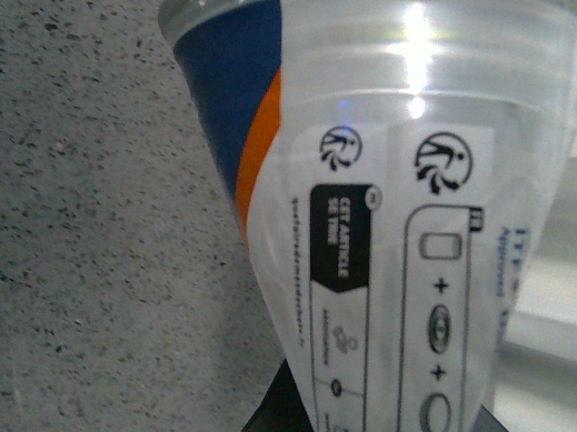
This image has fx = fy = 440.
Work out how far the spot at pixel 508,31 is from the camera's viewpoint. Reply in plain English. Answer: About 60 millimetres from the camera.
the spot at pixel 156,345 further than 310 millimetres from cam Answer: no
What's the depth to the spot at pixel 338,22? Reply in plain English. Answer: I'd estimate 60 millimetres.
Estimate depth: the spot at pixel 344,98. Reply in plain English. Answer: Its depth is about 60 millimetres.
